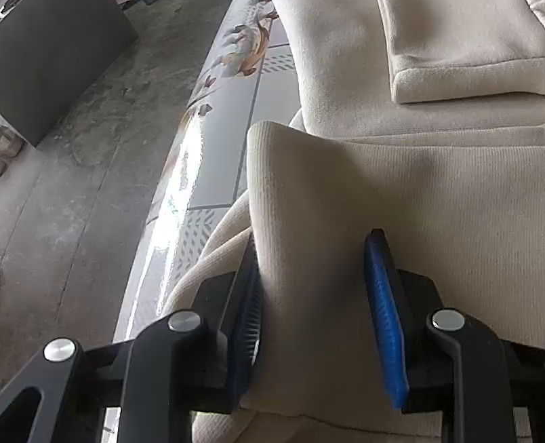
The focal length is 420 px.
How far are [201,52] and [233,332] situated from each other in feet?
3.948

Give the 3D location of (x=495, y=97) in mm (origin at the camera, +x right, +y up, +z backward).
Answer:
(82, 44, -133)

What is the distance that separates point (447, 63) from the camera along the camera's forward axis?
140 millimetres

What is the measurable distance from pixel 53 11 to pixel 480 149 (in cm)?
138.3

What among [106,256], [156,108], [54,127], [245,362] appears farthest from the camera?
[54,127]

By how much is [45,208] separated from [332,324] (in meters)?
1.175

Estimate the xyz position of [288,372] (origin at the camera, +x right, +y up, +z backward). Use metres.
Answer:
(0.003, -0.039, -0.101)

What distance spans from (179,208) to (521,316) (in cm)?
14.5

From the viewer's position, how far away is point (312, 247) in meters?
0.110

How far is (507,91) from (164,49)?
1300 millimetres

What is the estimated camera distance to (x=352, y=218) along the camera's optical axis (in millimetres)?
119

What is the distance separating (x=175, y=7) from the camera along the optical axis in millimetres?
1384

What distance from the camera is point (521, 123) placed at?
124 mm

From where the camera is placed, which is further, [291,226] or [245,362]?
[291,226]

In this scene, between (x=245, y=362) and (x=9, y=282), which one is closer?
(x=245, y=362)

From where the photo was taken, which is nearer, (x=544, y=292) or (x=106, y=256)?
(x=544, y=292)

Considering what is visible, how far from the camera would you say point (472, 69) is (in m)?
0.133

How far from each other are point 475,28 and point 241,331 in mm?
148

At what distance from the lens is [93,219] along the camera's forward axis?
0.973 m

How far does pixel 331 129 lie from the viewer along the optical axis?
0.482 feet

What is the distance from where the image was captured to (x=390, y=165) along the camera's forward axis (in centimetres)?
12.3

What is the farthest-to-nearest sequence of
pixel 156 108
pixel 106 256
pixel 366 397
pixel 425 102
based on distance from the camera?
pixel 156 108, pixel 106 256, pixel 425 102, pixel 366 397

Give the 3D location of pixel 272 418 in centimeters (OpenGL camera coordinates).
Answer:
(-0.1, -5.4, -10.5)
